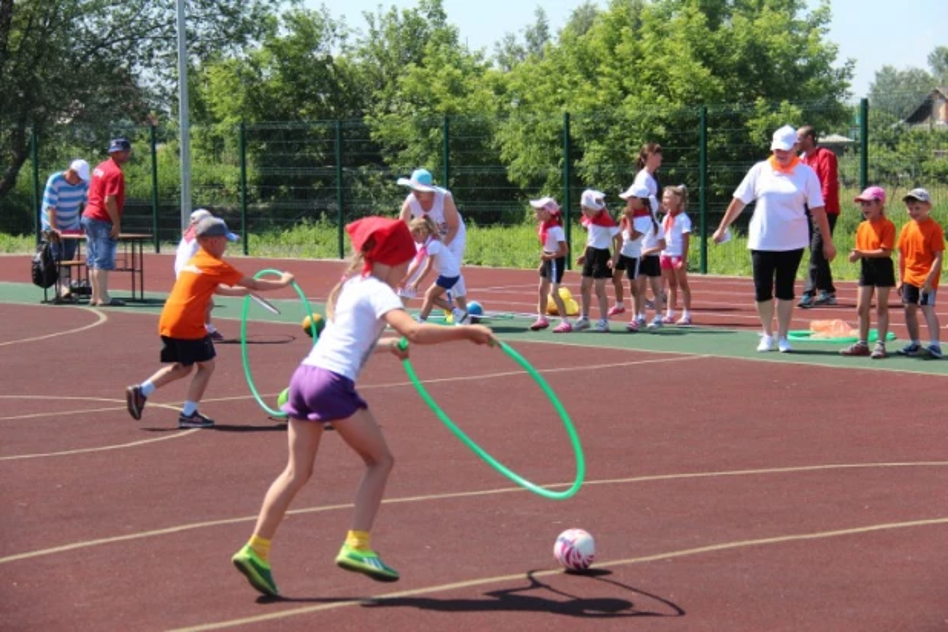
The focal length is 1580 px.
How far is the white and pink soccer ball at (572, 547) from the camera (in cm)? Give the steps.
Endpoints: (574, 528), (574, 571)
True span ≈ 19.3 cm
Apparent span = 571 - 528 = 43 px
Distance from the camera = focal length * true span / apparent span = 1580 * 19.3 / 43 = 709.2 cm
